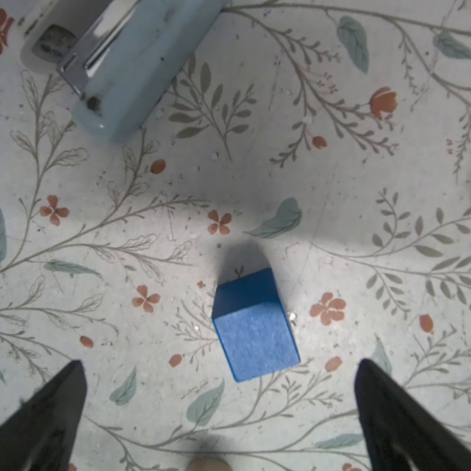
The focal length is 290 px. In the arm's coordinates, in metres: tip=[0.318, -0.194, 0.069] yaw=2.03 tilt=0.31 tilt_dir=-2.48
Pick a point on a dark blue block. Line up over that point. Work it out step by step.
Dark blue block: at (253, 332)
Going straight down, the gripper lands at: (220, 329)
Offset right in the picture ≈ 0.013 m
Offset up in the picture ≈ -0.001 m
Picture right, in the arm's axes = (cos(yaw), sin(yaw)) = (cos(2.03), sin(2.03)) = (-0.443, 0.896)
Picture up, in the arm's axes = (-sin(yaw), cos(yaw)) = (-0.896, -0.443)
Move = offset right × picture right + offset up × picture up = 0.013 × (-0.443, 0.896) + (-0.001) × (-0.896, -0.443) = (-0.005, 0.012) m
New position = tip + move = (0.318, -0.194) + (-0.005, 0.012) = (0.313, -0.182) m
Distance to move = √((-0.005)² + 0.012²) = 0.013 m
Lined up before moving (within 0.02 m)? 0.013 < 0.02, so yes
